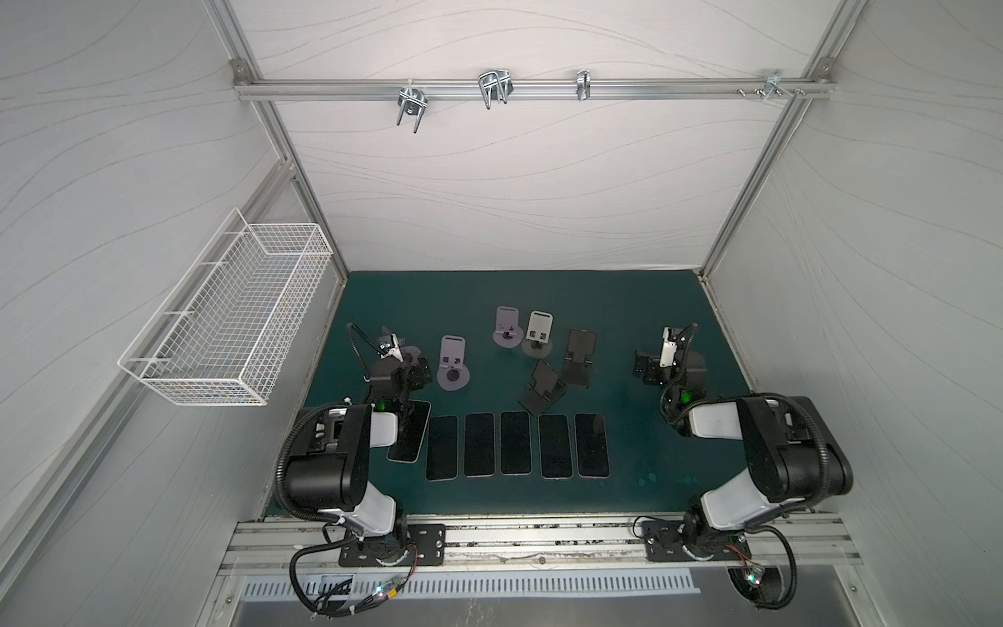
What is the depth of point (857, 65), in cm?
76.8
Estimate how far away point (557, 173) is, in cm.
101.0
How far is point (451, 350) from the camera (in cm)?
94.7
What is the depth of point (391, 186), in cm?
103.0
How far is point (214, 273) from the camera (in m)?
0.686
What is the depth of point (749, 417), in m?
0.510
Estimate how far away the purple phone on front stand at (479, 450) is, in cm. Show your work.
True size ≈ 11.0 cm
Edges: (479, 425), (479, 476)
Size in pixels = 476 - 425 = 51 px
Focal length ≈ 380 px
Distance from the camera = focal length * true size / size in pixels = 380 * 11.0 / 51 = 82.0 cm
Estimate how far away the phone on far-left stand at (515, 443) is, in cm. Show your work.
True size ≈ 14.8 cm
Edges: (515, 410), (515, 476)
Size in pixels = 476 - 410 = 66 px
Distance from the camera = focal length * true size / size in pixels = 380 * 14.8 / 66 = 85.2 cm
